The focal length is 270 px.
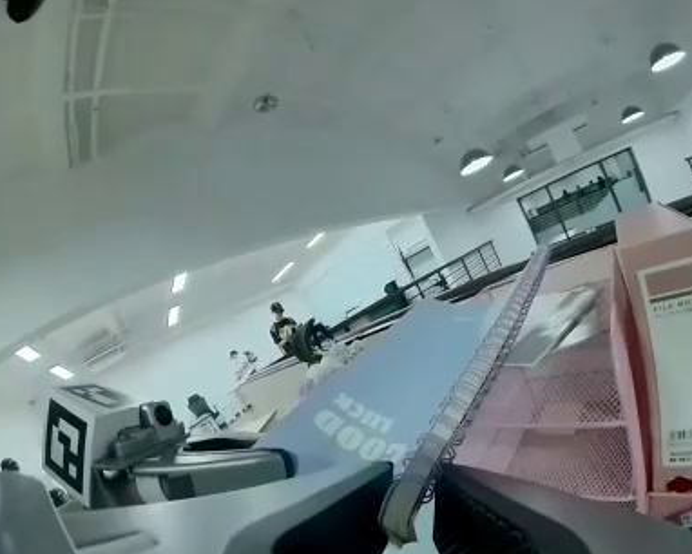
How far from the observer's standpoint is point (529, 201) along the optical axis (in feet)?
17.879

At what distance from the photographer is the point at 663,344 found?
103mm

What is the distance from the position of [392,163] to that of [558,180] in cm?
406.7

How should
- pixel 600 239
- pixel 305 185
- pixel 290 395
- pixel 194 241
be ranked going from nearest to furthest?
pixel 600 239 < pixel 290 395 < pixel 194 241 < pixel 305 185

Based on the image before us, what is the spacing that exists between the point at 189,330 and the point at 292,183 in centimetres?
429.0

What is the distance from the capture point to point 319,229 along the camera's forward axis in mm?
3635

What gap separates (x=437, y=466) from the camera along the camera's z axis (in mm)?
78

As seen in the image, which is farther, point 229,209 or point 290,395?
point 229,209

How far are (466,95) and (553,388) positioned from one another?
186.87 inches

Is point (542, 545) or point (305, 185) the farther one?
point (305, 185)

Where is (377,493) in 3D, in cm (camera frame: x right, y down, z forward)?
(0.7, 7.3, 7.6)

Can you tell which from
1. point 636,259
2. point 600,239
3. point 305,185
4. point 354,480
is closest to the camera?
point 354,480

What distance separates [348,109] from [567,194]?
5.016 m

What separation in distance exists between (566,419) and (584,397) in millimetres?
26

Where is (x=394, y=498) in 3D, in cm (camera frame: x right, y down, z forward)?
(1.3, 7.8, 7.6)

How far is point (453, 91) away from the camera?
11.489 feet

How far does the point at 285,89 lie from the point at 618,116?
237.74 inches

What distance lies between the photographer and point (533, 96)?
3.768m

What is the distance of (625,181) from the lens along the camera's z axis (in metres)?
3.931

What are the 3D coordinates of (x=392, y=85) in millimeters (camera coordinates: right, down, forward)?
(461, -2448, 3234)

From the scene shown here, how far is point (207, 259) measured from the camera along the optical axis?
9.092 feet

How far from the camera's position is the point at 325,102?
10.387ft

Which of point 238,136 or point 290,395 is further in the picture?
point 238,136
